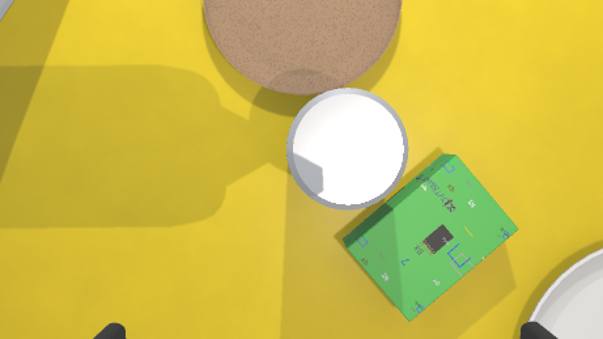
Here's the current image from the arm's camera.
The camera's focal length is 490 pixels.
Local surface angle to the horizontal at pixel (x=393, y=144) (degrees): 0°
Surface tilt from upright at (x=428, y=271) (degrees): 90°
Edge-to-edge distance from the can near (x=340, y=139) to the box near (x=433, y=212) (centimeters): 2.5 cm
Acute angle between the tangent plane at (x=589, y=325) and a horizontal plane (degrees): 0°
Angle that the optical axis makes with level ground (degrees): 86°
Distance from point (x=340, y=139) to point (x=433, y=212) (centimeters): 12.0 cm
